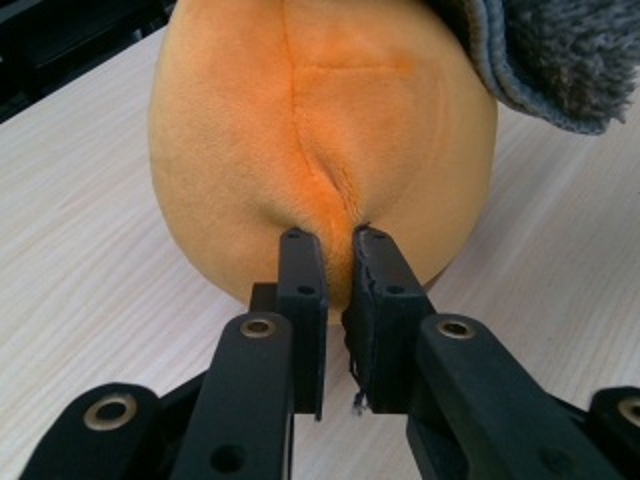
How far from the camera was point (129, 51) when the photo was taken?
1.397 feet

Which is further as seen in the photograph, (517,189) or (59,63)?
(59,63)

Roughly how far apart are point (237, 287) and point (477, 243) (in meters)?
0.126

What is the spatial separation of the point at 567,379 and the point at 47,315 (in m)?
0.235

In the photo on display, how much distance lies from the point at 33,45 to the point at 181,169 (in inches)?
53.88

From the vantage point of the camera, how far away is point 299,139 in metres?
0.104

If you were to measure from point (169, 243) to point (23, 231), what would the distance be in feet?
0.359

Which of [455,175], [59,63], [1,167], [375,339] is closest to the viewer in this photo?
[375,339]

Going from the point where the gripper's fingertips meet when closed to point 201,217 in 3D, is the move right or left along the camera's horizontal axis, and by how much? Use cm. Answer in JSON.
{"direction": "left", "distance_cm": 3.3}

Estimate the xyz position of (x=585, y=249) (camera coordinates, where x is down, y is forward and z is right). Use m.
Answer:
(0.004, 0.191, 0.113)

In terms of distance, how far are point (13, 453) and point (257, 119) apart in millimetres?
174

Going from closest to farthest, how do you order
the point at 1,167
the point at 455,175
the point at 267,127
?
1. the point at 267,127
2. the point at 455,175
3. the point at 1,167

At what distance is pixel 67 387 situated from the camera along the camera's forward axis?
0.185 metres

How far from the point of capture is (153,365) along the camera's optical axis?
0.611 feet

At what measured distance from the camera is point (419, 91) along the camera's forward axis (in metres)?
0.119

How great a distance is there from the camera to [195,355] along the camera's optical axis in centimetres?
18.6

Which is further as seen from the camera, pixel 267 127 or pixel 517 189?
pixel 517 189

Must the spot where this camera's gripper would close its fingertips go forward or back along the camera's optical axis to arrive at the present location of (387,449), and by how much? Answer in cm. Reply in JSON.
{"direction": "forward", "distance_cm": 3.8}

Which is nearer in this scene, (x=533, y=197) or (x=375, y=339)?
(x=375, y=339)

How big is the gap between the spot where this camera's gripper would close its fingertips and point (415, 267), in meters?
0.034

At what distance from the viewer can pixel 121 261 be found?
23.1 centimetres

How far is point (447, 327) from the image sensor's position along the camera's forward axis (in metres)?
0.072

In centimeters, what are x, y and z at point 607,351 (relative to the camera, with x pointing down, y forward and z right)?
(4.0, 16.2, 10.4)

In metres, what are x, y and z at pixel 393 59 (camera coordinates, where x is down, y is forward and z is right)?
(-0.046, 0.111, 0.018)

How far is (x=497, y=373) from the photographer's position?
6.1 centimetres

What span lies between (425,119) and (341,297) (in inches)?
2.29

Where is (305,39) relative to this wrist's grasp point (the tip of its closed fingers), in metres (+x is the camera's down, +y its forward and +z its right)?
(-0.062, 0.003, -0.007)
